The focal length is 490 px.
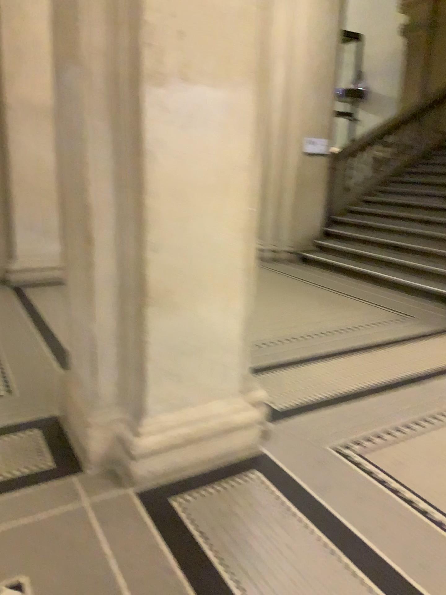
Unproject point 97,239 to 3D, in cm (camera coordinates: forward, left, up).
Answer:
(217, 55, 23)

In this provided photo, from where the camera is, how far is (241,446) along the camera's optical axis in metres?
2.48

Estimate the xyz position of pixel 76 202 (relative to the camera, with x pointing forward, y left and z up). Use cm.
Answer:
(212, 62, 38)

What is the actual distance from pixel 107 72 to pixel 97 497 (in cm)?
182

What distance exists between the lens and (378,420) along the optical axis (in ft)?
9.55

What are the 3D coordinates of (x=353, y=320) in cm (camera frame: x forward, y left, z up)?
(478, -127, -29)

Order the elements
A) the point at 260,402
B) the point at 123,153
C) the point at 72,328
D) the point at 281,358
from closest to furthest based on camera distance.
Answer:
the point at 123,153 < the point at 72,328 < the point at 260,402 < the point at 281,358

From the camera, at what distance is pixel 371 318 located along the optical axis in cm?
487

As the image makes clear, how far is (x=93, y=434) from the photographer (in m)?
2.38

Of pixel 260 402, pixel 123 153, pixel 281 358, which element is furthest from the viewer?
pixel 281 358

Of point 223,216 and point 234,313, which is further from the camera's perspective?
point 234,313

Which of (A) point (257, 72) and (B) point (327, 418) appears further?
(B) point (327, 418)

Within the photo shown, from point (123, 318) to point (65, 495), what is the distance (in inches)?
32.3

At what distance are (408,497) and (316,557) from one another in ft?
1.98

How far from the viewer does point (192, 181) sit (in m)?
2.13

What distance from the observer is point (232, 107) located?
2139 millimetres

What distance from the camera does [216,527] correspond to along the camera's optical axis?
2025mm

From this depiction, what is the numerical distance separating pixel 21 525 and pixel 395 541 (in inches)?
59.2

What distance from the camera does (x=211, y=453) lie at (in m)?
2.39

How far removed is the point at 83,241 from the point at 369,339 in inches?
115

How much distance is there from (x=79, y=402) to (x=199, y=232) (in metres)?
1.06

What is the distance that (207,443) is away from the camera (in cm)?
240

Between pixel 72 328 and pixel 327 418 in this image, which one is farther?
pixel 327 418
